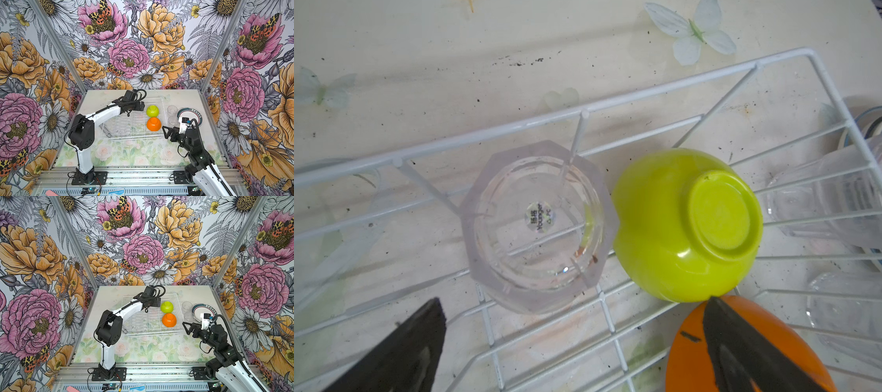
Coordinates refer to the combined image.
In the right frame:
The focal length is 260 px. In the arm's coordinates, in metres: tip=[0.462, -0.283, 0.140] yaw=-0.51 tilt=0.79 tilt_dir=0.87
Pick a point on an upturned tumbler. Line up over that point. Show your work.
Upturned tumbler: pixel (538, 227)
Going straight down, the gripper lands at: (542, 282)
Gap right in the picture ≈ -0.013 m
Gap up in the picture ≈ 0.031 m
Picture right, in the arm's axes = (cos(yaw), sin(yaw)) = (cos(-0.51), sin(-0.51)) = (0.873, -0.488)
Picture up, in the arm's axes = (-sin(yaw), cos(yaw)) = (0.488, 0.873)
Move = gap right × picture right + gap up × picture up = -0.013 × (0.873, -0.488) + 0.031 × (0.488, 0.873) = (0.004, 0.033) m
Goal = tip + move = (0.462, -0.283) + (0.004, 0.033) = (0.466, -0.250) m
Distance to move = √(0.004² + 0.033²) = 0.033 m
Lined up to begin with (within 0.02 m)? 0.033 ≥ 0.02, so no
